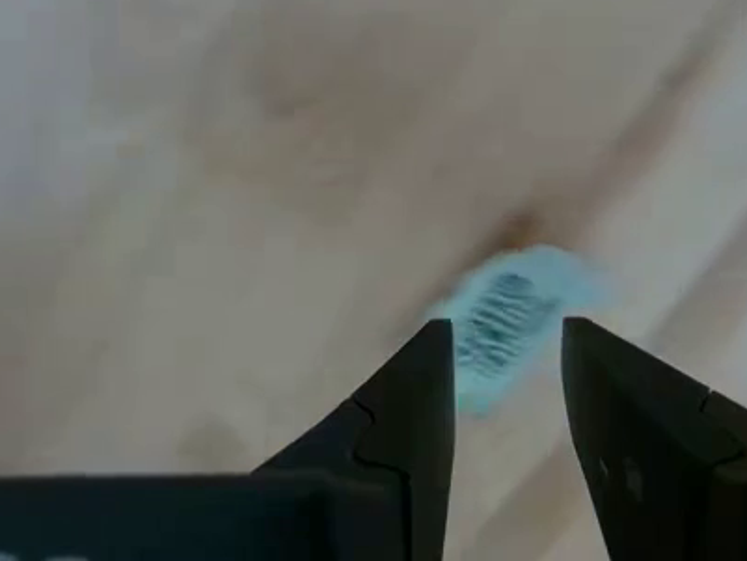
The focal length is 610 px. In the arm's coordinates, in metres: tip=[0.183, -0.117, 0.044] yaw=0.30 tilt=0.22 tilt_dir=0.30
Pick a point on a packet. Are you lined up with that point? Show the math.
Packet: pixel (503, 317)
Where the gripper would land: (446, 244)
Gap right in the image ≈ 0.014 m
Gap up in the image ≈ -0.020 m
Image right, in the arm's axes = (cos(yaw), sin(yaw)) = (cos(0.30), sin(0.30)) = (0.955, 0.296)
Image up, in the arm's axes = (-sin(yaw), cos(yaw)) = (-0.296, 0.955)
Move = gap right × image right + gap up × image up = 0.014 × (0.955, 0.296) + (-0.020) × (-0.296, 0.955) = (0.019, -0.015) m
Goal = tip + move = (0.183, -0.117) + (0.019, -0.015) = (0.202, -0.132) m
Length of the move = √(0.019² + (-0.015)²) = 0.024 m
Lined up (within 0.02 m)? 0.024 ≥ 0.02, so no
